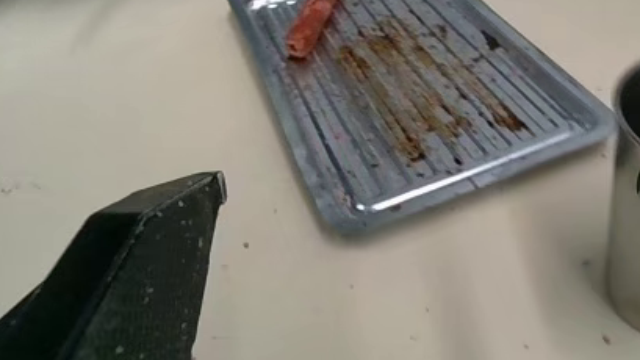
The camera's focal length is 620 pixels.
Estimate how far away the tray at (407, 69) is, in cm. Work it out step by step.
Physical size ≈ 14.0 cm
Edge pixels: (277, 120), (512, 29)
Size in the image = √((512 - 277)² + (120 - 29)²) = 252 px
Distance = focal length · physical size / size in the image = 620 · 14.0 / 252 = 34.4 cm
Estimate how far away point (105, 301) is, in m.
0.064
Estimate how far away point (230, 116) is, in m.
0.322
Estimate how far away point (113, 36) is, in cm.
38.1
